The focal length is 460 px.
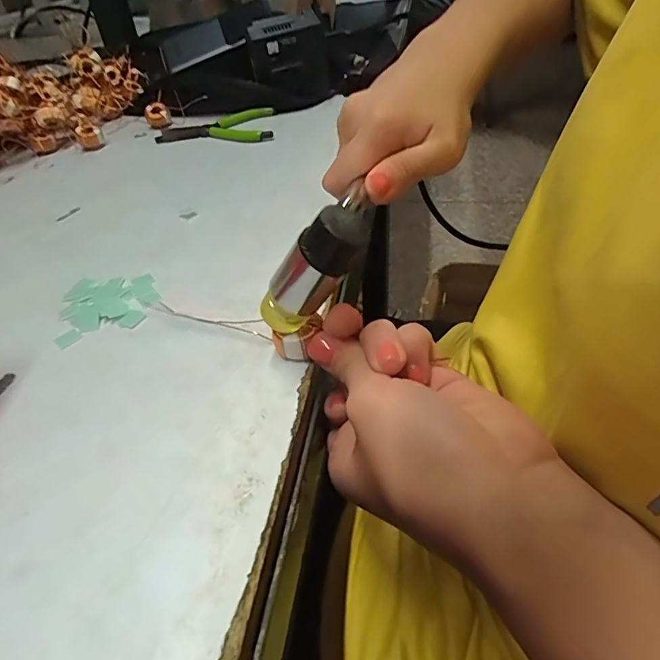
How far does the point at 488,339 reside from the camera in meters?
0.249

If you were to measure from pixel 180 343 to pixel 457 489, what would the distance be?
6.05 inches

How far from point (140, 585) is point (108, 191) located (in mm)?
344

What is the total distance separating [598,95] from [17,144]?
496 millimetres

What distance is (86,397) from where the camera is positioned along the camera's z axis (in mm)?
215

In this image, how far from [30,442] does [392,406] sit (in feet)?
0.503

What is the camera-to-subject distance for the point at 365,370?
18.5cm

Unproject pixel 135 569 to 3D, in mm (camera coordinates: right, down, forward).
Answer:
(-64, 79, 153)

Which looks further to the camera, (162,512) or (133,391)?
(133,391)

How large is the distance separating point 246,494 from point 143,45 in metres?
0.586

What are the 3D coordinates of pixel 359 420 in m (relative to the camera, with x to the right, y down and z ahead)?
(0.010, 0.032, 0.165)

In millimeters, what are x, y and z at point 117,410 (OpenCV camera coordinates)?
(-96, 36, 208)

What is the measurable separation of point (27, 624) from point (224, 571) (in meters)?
0.061

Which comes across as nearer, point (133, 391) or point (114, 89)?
point (133, 391)

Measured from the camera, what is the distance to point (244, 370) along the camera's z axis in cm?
21.6

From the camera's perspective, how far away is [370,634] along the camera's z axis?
0.799 feet

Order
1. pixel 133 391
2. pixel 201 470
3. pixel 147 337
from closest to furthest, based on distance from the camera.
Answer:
pixel 201 470
pixel 133 391
pixel 147 337

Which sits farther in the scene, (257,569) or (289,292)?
(289,292)

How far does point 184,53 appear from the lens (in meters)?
0.504

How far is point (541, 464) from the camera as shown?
151 millimetres

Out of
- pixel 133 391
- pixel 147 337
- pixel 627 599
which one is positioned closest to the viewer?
pixel 627 599

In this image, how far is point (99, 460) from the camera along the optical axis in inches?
7.38

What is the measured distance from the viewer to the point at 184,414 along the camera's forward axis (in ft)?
0.657
